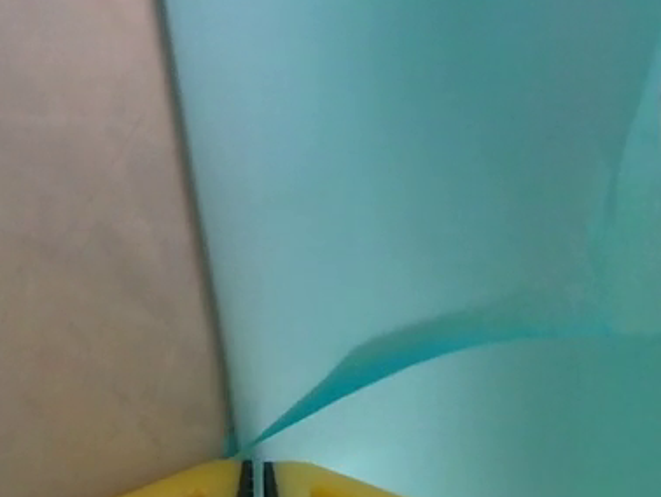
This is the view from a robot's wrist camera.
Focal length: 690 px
The distance of the spot at pixel column 116, row 119 from the paper at pixel column 438, row 128 is about 1.6in.
Relative to the camera, the spot at pixel column 184, row 415 sits at a depth of 3.3in.
From the viewpoint of this photo, the paper at pixel column 438, row 128 is 3.5in away.
The camera depth at the spot at pixel column 646, row 44 is 4.0in.
The distance of the spot at pixel column 516, row 140 from the spot at pixel column 229, row 265 is about 1.7in.
The actual distance between the spot at pixel column 646, row 44 and the spot at pixel column 184, row 415 is close to 3.2in.
The camera depth at the spot at pixel column 347, row 322 is 3.6in.
The camera depth at the spot at pixel column 229, row 265 is 3.1in.
